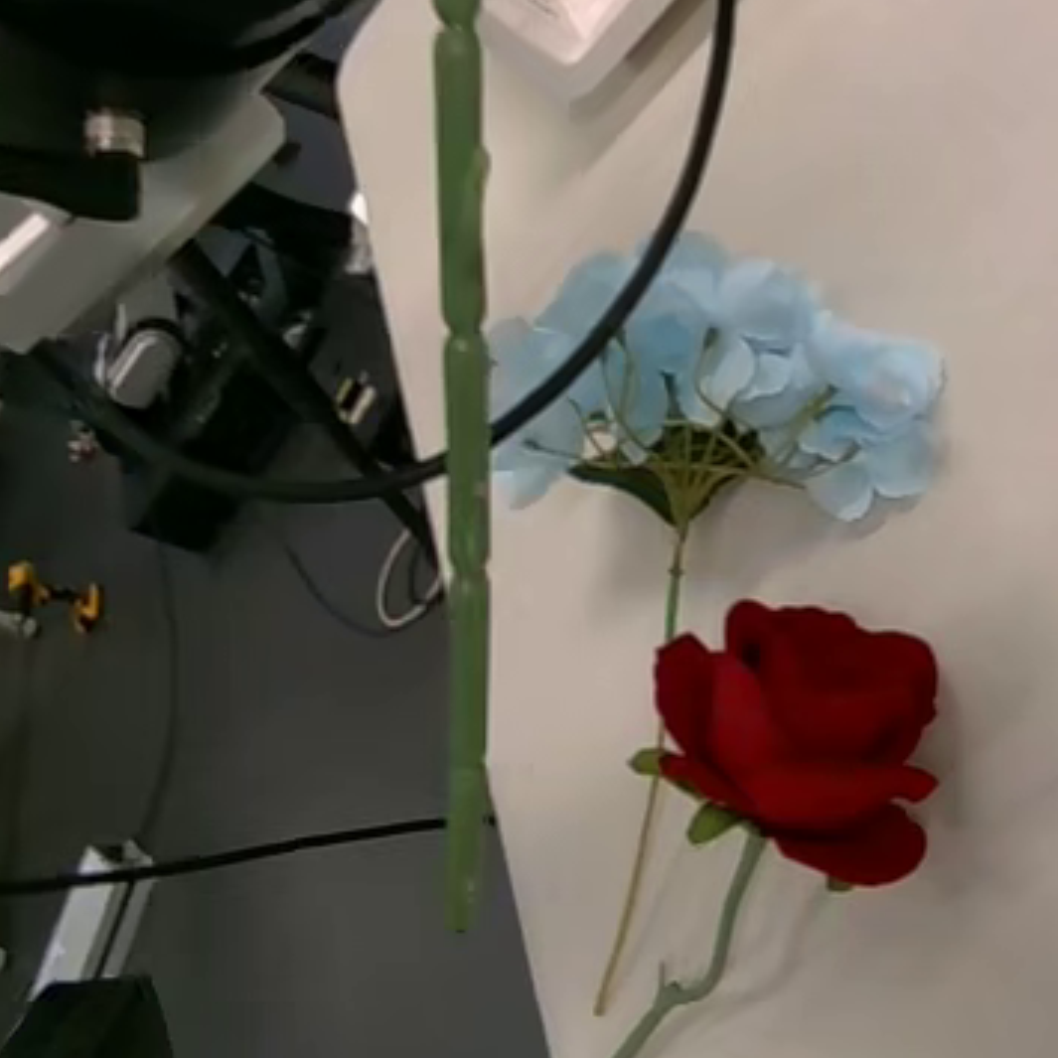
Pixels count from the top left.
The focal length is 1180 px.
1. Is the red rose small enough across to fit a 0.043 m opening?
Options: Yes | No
No
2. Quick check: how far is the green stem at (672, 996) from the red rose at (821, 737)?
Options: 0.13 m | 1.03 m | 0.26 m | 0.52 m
0.13 m
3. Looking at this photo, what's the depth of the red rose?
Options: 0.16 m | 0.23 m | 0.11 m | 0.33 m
0.33 m
